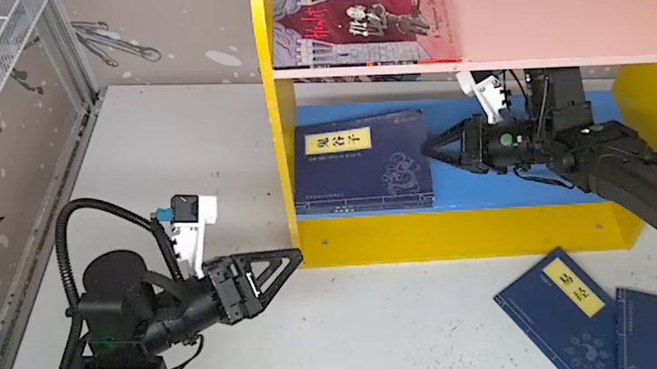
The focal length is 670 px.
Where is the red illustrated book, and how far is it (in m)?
(381, 16), 0.724 m
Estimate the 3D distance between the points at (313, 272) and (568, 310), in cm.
37.1
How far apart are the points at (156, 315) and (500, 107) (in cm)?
47.9
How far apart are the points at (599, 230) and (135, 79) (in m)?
0.864
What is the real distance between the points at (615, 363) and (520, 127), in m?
0.347
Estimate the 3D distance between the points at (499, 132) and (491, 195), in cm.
10.1
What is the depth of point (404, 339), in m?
0.923
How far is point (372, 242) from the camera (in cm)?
100.4
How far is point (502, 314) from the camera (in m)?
0.942
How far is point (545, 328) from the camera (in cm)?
91.8
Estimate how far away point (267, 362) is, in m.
0.902
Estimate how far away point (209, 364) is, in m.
0.907
